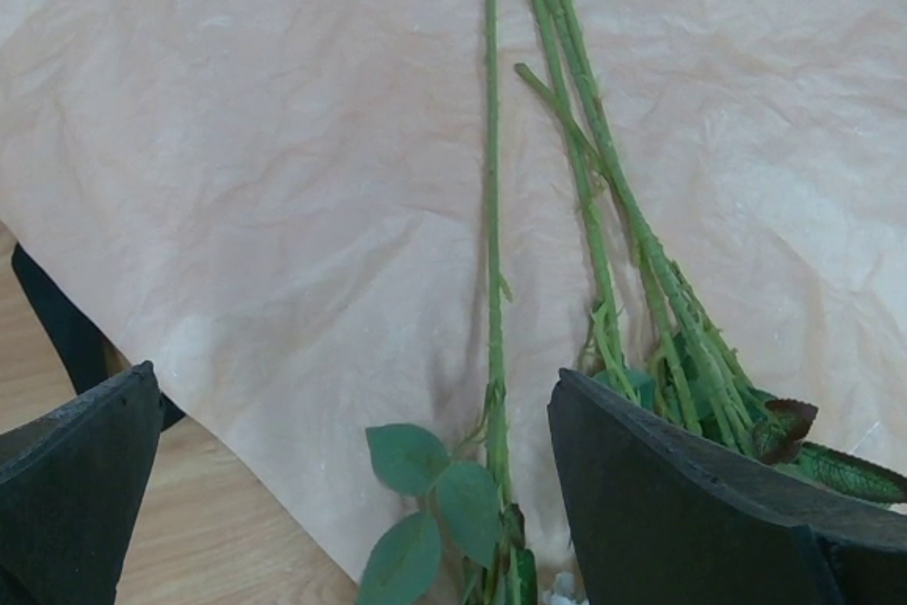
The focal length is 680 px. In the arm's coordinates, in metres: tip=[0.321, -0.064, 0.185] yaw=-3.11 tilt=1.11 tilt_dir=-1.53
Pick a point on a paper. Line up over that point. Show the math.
Paper: pixel (190, 85)
Where the gripper would land: (361, 418)
Offset right in the image: about -0.087 m
Offset up in the image: about 0.160 m
Image right, in the arm's axes = (cos(yaw), sin(yaw)) = (cos(-3.11), sin(-3.11)) = (-1.000, -0.032)
Image up, in the arm's axes = (-sin(yaw), cos(yaw)) = (0.032, -1.000)
Move = offset right * image right + offset up * image up = -0.087 * (-1.000, -0.032) + 0.160 * (0.032, -1.000) = (0.092, -0.157) m
Target = tip + move = (0.321, -0.064) + (0.092, -0.157) = (0.413, -0.221) m
Length of the move = sqrt(0.092^2 + (-0.157)^2) = 0.182 m
Lined up already (within 0.02 m)? 0.182 >= 0.02, so no
